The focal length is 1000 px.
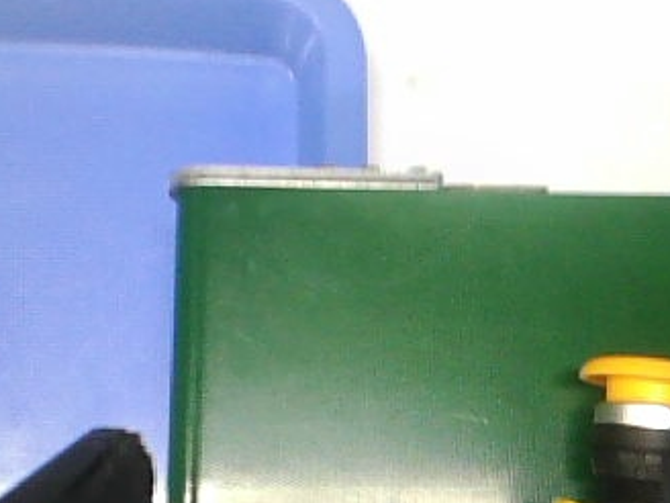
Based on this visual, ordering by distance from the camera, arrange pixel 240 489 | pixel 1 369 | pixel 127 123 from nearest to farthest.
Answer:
pixel 240 489 < pixel 1 369 < pixel 127 123

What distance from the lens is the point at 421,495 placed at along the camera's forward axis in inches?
10.79

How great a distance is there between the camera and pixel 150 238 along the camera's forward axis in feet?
1.168

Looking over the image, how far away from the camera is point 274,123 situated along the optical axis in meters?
0.367

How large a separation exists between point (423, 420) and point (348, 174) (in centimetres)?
7.5

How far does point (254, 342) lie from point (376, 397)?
3.8cm

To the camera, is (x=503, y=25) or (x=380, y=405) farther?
(x=503, y=25)

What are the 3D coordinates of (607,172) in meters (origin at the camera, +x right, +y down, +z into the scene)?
(0.102, -0.030, 0.370)

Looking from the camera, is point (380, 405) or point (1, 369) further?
point (1, 369)

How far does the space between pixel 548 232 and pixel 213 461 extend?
11.6cm

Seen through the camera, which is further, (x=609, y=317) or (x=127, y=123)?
(x=127, y=123)

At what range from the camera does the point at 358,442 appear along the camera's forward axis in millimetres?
277

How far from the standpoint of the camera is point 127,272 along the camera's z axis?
35.3cm

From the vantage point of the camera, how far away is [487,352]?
285 mm

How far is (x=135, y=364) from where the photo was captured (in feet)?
1.134

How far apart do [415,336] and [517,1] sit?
16.8cm

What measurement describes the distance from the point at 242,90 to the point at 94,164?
58 millimetres

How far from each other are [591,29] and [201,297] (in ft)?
0.651

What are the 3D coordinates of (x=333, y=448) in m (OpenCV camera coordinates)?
(0.000, 0.054, 0.276)

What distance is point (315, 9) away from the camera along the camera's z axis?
34.8 centimetres

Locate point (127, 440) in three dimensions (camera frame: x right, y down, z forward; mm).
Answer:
(-23, 21, 113)

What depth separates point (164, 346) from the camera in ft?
1.140

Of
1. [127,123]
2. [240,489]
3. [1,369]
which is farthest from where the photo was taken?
[127,123]
